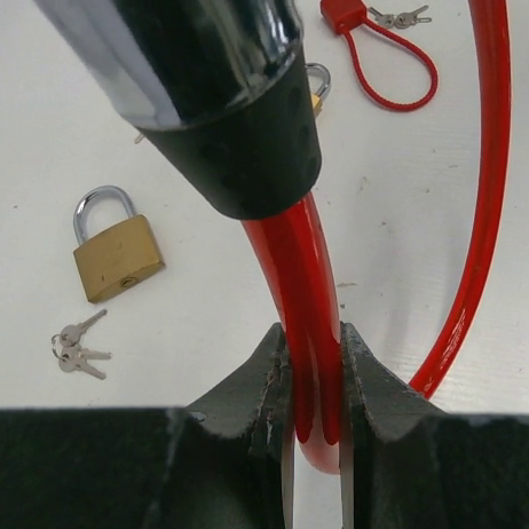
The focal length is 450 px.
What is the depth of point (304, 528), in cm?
29.3
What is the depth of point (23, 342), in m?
0.369
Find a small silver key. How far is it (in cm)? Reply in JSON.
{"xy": [72, 332], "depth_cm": 36.3}
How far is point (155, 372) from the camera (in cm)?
34.3
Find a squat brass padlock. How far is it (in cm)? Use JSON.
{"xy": [120, 257], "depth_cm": 35.9}
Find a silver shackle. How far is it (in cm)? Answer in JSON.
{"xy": [108, 191], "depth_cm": 39.3}
